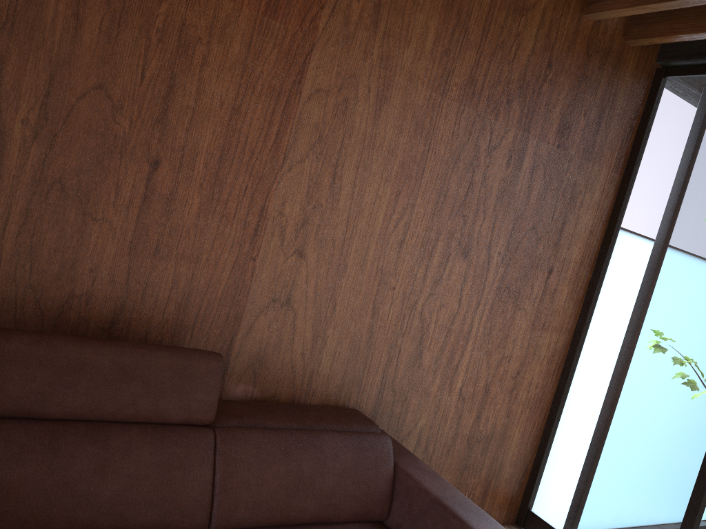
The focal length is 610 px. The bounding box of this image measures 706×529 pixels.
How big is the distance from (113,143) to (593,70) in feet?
6.46

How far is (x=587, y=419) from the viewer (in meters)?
2.80

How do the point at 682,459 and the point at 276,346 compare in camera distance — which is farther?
the point at 682,459

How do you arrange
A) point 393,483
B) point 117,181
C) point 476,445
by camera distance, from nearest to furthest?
point 117,181, point 393,483, point 476,445

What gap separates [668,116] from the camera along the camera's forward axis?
274 centimetres

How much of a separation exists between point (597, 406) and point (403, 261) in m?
1.21

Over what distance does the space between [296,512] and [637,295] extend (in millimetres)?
1772

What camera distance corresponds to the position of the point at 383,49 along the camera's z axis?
207 cm

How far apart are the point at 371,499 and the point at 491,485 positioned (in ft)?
3.54

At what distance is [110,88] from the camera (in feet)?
5.46

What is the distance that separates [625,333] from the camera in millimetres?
2719

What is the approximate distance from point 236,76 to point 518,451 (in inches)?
83.5

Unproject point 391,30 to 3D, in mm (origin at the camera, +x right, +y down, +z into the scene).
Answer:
(95, -804, 2068)

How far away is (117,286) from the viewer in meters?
1.79

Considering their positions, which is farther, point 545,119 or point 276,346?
point 545,119

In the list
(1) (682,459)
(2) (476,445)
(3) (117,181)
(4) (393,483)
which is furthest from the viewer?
(2) (476,445)

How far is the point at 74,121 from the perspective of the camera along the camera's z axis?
1.64 meters

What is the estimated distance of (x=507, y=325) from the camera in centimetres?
267

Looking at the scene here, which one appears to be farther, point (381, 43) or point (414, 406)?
point (414, 406)

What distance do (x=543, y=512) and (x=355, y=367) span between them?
1327mm

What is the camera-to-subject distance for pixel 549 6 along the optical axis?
240 cm

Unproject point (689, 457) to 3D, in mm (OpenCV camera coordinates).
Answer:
(1283, 746, 2400)

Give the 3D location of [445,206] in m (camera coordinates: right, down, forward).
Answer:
(0.32, -0.24, 2.35)
